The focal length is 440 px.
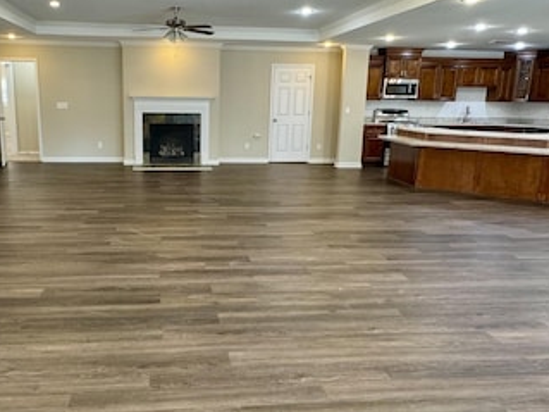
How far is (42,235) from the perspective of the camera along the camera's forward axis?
13.8 feet

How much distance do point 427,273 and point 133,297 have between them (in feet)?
7.81

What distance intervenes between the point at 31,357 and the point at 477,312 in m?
2.83

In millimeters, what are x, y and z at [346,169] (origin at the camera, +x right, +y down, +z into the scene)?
(1332, -744, 9139)

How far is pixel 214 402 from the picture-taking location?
2.12 metres

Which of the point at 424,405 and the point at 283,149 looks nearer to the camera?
the point at 424,405

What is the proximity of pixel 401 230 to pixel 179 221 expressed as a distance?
7.95 feet

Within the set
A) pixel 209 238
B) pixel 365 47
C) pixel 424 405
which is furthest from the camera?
pixel 365 47

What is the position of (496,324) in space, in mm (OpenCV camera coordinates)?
(1355, 736, 3146)

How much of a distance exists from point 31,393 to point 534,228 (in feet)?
17.4

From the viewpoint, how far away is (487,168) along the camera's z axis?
692 cm

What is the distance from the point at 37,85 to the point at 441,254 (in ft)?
25.0

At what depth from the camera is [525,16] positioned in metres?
6.17

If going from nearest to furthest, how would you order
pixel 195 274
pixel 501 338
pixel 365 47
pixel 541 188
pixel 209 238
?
pixel 501 338 → pixel 195 274 → pixel 209 238 → pixel 541 188 → pixel 365 47

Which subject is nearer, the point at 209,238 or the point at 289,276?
the point at 289,276

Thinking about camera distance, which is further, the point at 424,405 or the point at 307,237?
the point at 307,237

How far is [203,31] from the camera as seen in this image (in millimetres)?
6537

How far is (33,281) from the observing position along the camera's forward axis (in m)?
3.17

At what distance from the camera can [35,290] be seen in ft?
9.94

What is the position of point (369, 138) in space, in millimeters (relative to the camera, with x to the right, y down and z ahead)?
(1878, -1441, 9731)

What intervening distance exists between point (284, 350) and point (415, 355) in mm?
721

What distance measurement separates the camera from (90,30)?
7.10 meters

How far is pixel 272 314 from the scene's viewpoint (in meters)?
3.02
